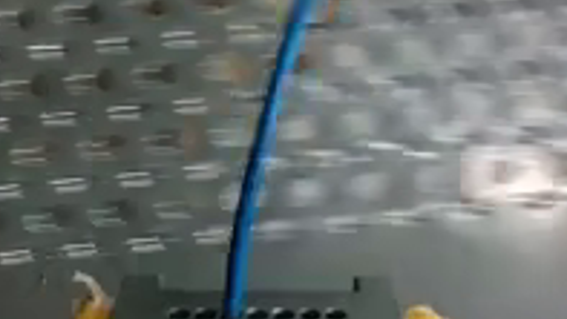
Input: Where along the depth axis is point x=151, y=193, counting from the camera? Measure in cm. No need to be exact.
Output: 26cm
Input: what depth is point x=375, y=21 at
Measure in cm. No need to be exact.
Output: 27cm
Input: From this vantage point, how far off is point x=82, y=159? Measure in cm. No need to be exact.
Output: 26cm
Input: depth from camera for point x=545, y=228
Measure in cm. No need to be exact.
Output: 27cm
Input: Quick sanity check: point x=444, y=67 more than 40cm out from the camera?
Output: no
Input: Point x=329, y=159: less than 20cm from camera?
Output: no
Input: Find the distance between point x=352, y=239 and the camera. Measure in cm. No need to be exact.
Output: 27cm
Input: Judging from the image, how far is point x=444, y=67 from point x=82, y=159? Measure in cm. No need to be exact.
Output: 11cm
